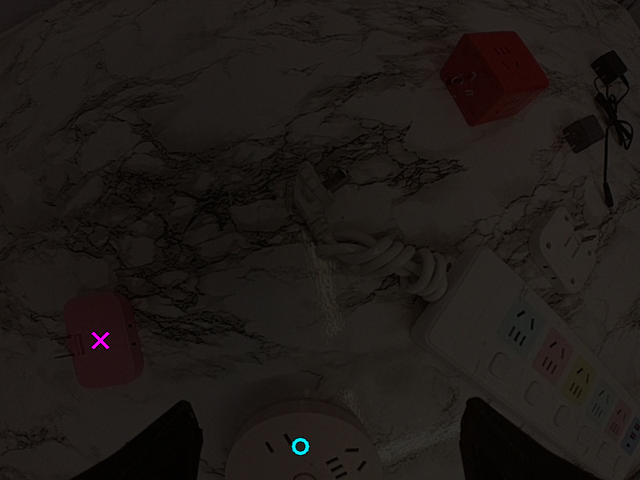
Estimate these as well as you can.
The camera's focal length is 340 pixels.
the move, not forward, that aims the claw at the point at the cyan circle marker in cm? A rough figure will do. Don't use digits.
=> left by two centimetres, down by ten centimetres
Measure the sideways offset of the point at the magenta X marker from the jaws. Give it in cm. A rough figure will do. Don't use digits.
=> left by fifteen centimetres
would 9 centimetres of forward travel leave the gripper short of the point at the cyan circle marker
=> no
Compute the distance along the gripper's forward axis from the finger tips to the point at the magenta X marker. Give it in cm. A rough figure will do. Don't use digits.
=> eight centimetres
